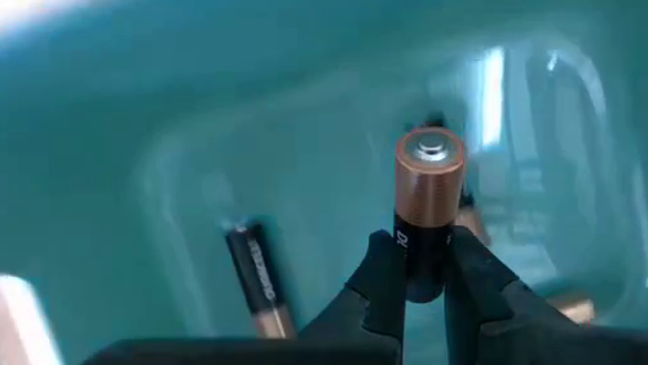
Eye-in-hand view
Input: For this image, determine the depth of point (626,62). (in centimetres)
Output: About 12.1 centimetres.
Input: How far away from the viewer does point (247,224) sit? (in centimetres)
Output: Close to 16.1 centimetres.
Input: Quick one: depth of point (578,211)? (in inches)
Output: Depth: 5.3 inches.
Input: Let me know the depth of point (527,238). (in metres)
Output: Its depth is about 0.141 metres.
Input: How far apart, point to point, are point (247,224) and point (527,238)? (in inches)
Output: About 4.0 inches, straight-line.
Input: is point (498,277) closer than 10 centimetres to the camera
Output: Yes.
